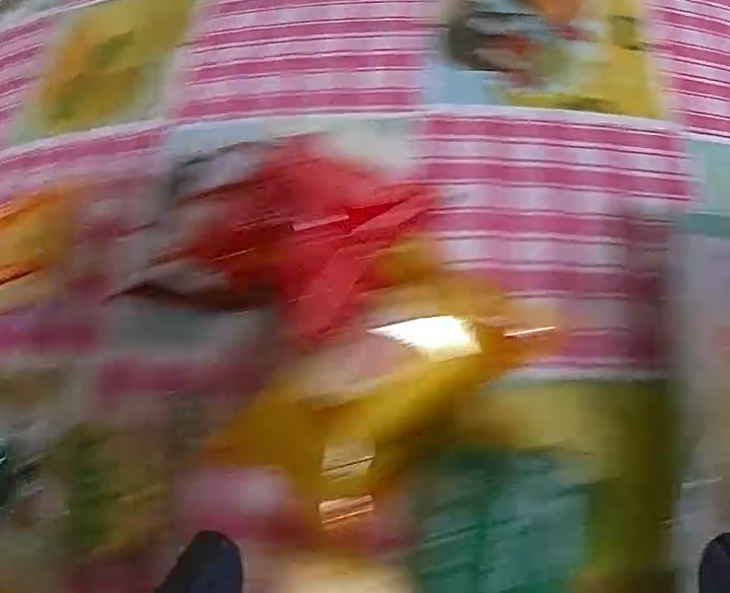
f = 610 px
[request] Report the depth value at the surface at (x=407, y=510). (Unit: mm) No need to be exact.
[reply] Roughly 188 mm
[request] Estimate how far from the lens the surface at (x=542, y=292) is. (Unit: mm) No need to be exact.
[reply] Roughly 220 mm
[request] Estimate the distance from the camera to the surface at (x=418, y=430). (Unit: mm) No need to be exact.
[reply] Roughly 180 mm
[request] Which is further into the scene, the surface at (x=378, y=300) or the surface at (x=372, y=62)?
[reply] The surface at (x=372, y=62)
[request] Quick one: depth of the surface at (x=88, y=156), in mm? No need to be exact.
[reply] Roughly 289 mm
